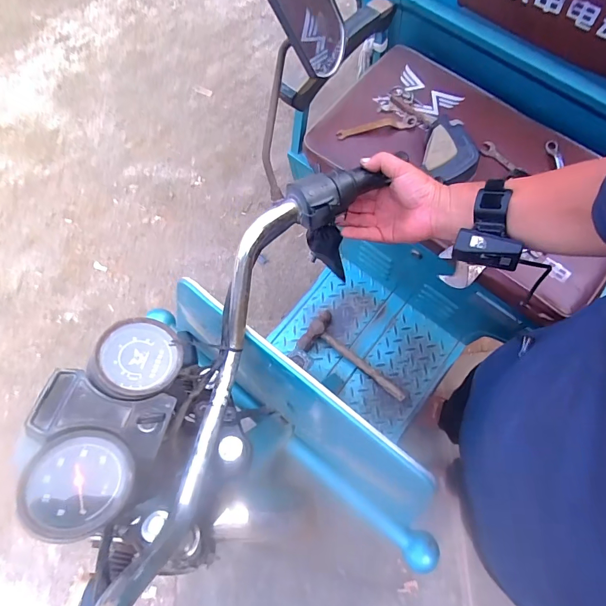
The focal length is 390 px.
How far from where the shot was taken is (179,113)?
1575 millimetres

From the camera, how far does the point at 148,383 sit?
1.505 feet

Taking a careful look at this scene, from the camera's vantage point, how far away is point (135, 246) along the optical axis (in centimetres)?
144.8

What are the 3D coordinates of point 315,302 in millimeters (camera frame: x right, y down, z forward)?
(43, -4, 1078)

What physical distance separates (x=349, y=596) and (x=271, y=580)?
0.22 metres

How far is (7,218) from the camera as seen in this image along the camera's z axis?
155.5 cm

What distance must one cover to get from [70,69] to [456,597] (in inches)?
91.60

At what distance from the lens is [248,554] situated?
111.8cm

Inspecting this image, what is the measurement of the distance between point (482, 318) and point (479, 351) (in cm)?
43.7

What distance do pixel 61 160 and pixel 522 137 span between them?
162.5 centimetres

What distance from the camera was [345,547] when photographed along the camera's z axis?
3.669 ft

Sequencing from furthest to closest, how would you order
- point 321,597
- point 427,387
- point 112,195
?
point 112,195 > point 321,597 > point 427,387

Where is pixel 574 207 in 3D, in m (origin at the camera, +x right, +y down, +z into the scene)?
(0.267, -0.094, 0.352)

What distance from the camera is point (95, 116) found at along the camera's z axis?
1634 mm

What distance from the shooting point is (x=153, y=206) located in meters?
1.47

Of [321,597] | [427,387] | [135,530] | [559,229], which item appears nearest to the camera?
[559,229]

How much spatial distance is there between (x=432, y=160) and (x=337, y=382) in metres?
0.58

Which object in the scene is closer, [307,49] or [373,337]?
[307,49]

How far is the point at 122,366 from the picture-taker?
458mm

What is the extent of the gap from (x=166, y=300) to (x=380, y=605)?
112.7cm

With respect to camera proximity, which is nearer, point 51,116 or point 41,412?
point 41,412

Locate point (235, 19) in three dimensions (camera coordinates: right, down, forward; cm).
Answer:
(-29.1, -129.6, 179.5)

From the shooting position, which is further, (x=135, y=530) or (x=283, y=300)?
(x=283, y=300)
